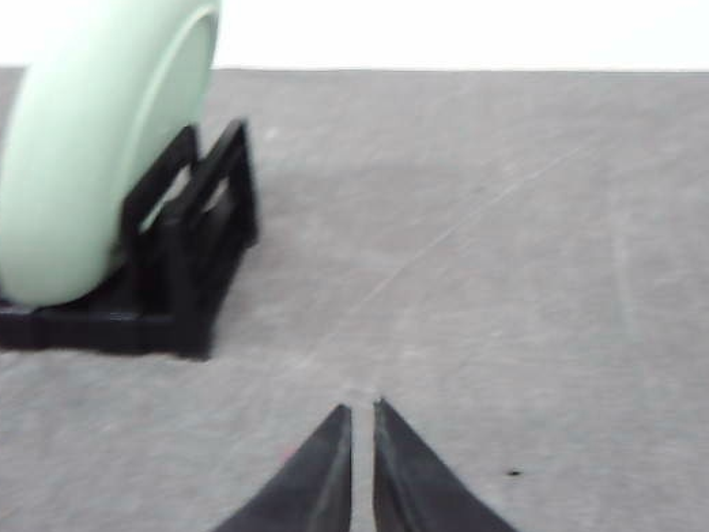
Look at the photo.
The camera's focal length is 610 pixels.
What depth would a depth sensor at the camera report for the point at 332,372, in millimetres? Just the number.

293

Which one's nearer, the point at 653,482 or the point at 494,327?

point at 653,482

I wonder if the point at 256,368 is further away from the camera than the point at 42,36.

Yes

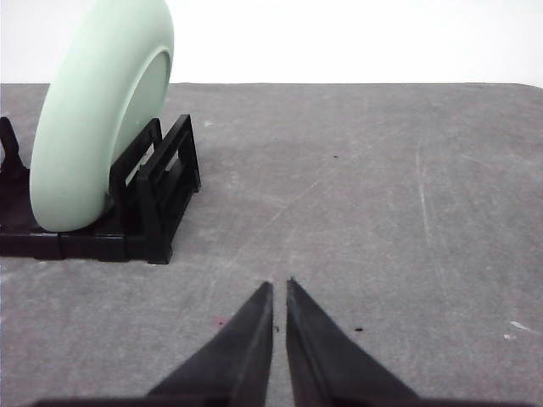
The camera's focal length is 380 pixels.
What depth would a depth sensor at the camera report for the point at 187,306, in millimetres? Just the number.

265

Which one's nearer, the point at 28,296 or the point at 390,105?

point at 28,296

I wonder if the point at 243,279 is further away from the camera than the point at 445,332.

Yes

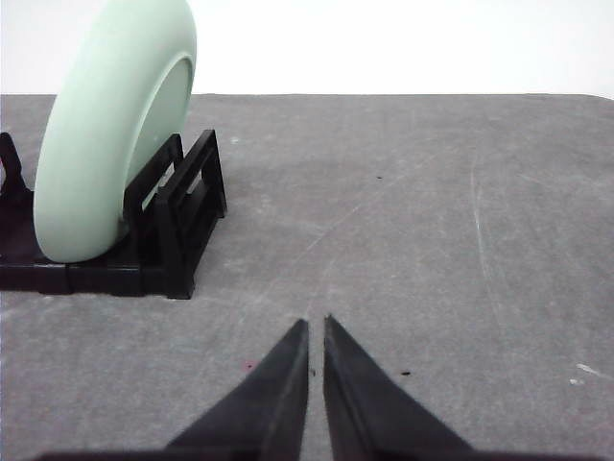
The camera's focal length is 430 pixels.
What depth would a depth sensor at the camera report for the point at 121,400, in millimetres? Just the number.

235

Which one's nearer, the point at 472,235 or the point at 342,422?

point at 342,422

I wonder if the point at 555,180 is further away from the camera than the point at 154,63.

Yes

